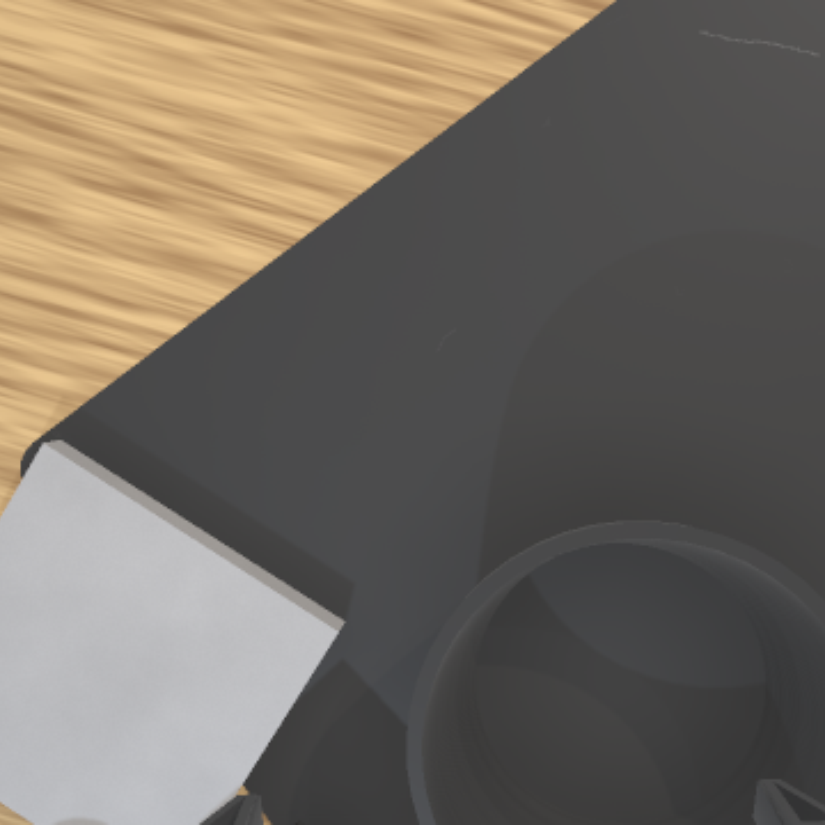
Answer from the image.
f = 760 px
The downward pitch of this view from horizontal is 81 deg.
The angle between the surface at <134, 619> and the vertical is 90 deg.
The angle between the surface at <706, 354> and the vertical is 90 deg.
